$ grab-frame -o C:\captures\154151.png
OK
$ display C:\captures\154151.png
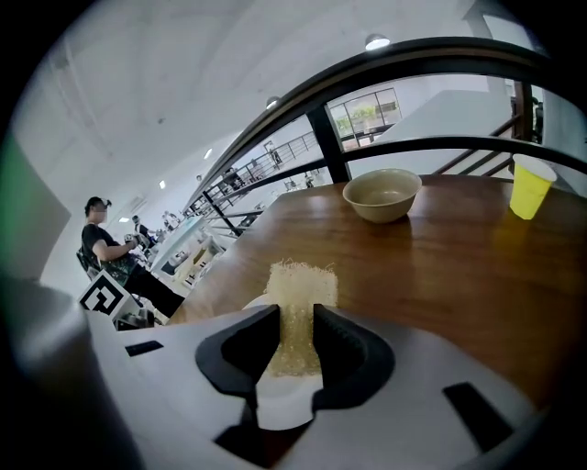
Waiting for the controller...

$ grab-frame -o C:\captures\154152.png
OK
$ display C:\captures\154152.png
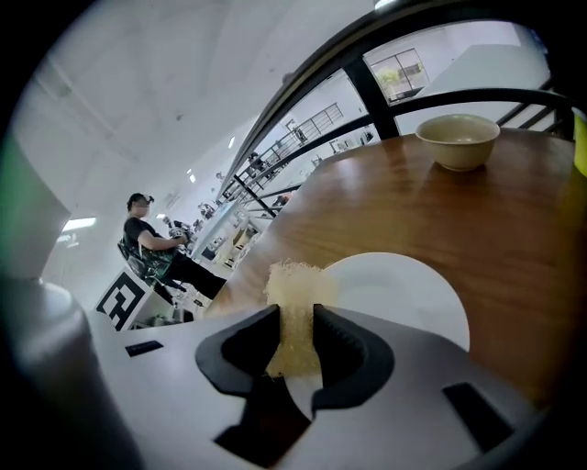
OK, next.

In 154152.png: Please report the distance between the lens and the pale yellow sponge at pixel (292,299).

10.5 cm

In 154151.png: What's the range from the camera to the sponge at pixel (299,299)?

10.4 cm

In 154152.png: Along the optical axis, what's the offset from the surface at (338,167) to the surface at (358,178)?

-8.1 cm

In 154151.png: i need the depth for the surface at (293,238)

26.3 cm

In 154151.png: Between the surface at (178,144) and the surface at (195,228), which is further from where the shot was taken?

The surface at (178,144)

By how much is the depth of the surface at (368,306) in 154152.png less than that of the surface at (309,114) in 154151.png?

22.1 cm

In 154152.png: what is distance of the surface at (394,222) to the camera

13.8 cm

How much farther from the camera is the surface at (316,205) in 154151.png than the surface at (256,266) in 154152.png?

6.2 cm

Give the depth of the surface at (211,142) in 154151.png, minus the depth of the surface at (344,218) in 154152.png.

274.8 cm

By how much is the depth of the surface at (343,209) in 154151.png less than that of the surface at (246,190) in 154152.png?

114.6 cm

